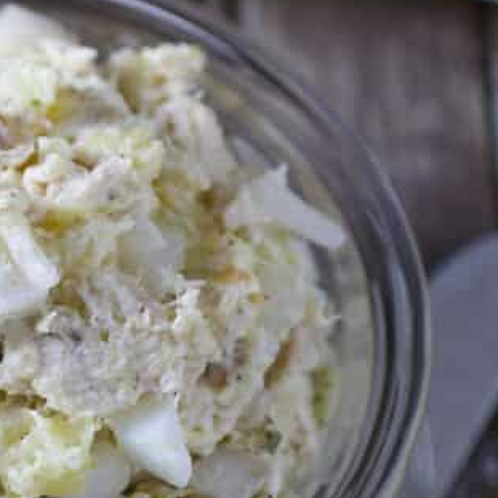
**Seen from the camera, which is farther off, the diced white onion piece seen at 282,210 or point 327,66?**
Point 327,66

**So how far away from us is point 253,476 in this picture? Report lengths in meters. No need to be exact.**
Approximately 0.33 meters

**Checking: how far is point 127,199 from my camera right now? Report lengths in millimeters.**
Approximately 323 millimeters

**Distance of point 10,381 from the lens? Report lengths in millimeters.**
Approximately 316 millimeters

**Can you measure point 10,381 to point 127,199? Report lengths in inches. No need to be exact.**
Approximately 1 inch

